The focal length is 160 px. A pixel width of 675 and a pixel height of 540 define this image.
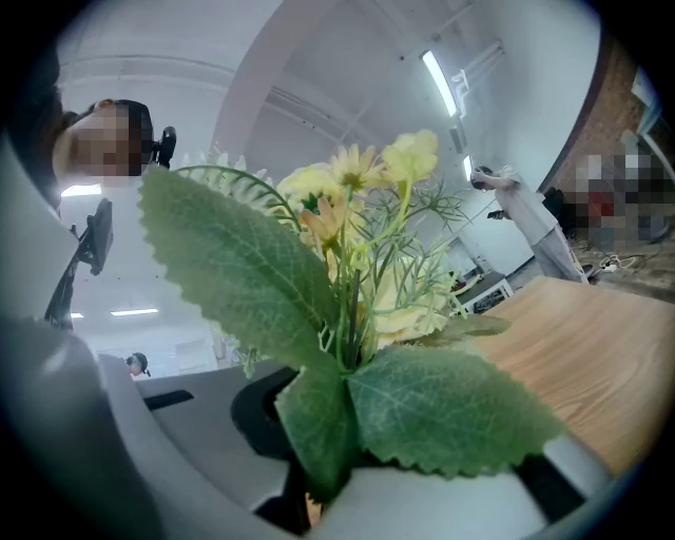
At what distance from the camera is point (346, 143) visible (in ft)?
7.024

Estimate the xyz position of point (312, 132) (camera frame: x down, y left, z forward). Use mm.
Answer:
(-1867, 366, 1802)

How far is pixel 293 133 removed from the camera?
5.634 feet

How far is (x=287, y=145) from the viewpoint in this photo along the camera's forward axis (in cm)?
182.5

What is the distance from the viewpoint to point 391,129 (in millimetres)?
2181

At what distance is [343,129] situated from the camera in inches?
74.67

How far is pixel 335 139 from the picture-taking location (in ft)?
6.600

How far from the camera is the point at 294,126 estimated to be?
1634 mm

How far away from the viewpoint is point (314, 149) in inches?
80.57

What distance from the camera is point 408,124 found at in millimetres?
2173
